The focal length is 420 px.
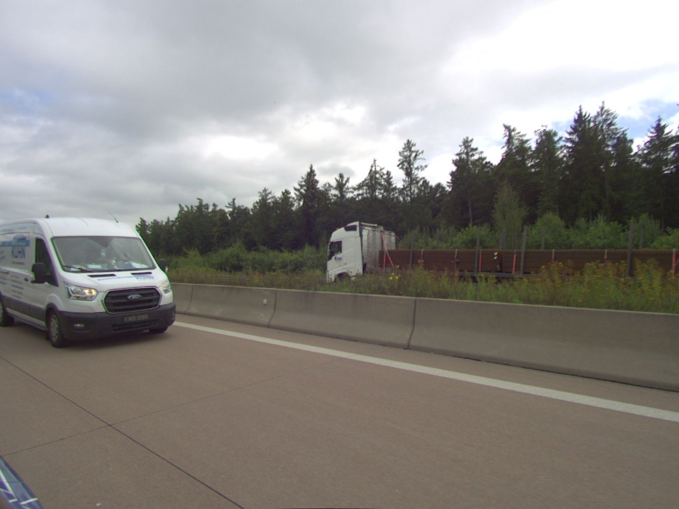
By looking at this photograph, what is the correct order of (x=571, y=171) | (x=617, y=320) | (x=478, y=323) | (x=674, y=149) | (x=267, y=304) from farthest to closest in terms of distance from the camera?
(x=571, y=171) > (x=674, y=149) > (x=267, y=304) > (x=478, y=323) > (x=617, y=320)

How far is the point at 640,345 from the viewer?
506 cm

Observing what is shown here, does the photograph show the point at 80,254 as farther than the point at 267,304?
Yes

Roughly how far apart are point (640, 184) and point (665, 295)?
69342 millimetres

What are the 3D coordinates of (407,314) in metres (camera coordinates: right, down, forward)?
(1.14, 0.97, 7.09)

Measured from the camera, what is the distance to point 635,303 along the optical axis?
5.52 m

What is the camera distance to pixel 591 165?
66471 mm

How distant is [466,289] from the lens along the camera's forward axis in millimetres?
7069

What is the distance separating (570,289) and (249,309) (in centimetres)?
653

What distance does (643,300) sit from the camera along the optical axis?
5.53 meters

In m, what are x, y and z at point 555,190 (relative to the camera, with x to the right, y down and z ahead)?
(33.74, -9.64, 66.73)

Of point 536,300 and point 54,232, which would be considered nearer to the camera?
point 536,300

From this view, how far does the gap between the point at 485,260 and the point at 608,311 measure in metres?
12.9

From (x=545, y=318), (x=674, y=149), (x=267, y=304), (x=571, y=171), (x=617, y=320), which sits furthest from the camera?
(x=571, y=171)

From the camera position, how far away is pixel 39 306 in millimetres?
9476

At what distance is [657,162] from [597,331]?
72.8 m

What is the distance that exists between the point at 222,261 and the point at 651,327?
77.0m

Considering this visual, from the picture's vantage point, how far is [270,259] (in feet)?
239

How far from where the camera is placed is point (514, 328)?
236 inches

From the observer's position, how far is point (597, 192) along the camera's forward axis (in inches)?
2516

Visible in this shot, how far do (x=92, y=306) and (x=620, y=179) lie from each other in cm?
7177

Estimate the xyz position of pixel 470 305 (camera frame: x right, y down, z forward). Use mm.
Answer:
(1985, 753, 6438)

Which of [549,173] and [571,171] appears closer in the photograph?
[549,173]
